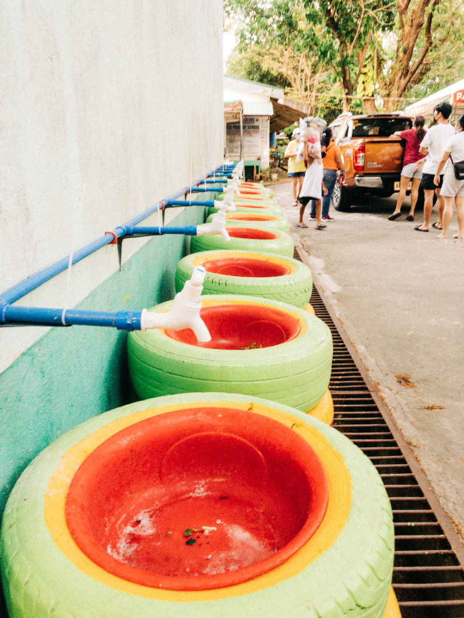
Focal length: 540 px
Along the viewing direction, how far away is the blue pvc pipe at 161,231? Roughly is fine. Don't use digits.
two hundred nine centimetres

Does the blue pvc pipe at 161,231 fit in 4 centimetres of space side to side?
yes

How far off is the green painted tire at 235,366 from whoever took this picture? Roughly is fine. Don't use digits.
one hundred sixty-nine centimetres

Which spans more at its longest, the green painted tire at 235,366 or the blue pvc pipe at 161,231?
the green painted tire

